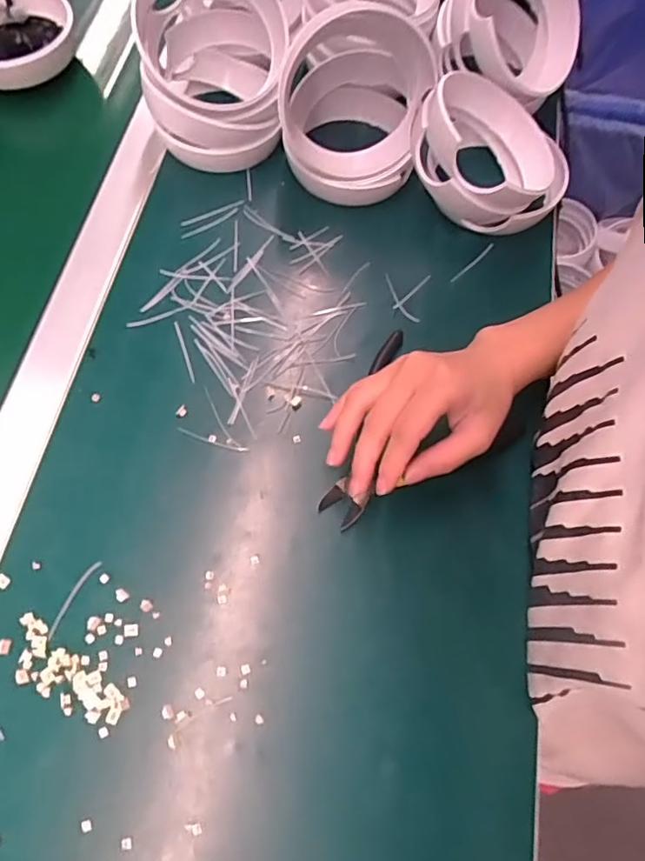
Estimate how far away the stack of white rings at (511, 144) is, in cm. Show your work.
Opposite edges: (425, 98), (544, 218)
Physical size ≈ 13.8 cm
Apparent size = √((544 - 425)² + (218 - 98)²) = 169 px
Focal length ≈ 570 px
Distance = focal length × physical size / apparent size = 570 × 13.8 / 169 = 46.5 cm
